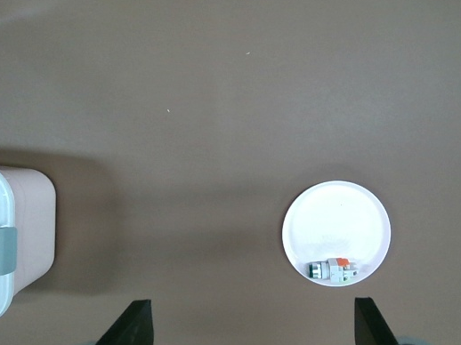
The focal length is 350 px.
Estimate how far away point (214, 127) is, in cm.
59.2
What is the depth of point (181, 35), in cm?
57.8
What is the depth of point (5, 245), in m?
0.458
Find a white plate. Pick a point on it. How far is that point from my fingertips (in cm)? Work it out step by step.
Where the fingertips would meet: pixel (253, 305), depth ≈ 16.4 cm
White plate: pixel (336, 219), depth ≈ 59.9 cm
Forward = object depth - fingertip depth = 59.9 - 16.4 = 43.5 cm
Right of the fingertips ≈ 11.6 cm
Down from the fingertips ≈ 0.8 cm
Distance = sqrt(forward^2 + right^2 + down^2) = sqrt(43.5^2 + 11.6^2 + 0.8^2) = 45.0 cm
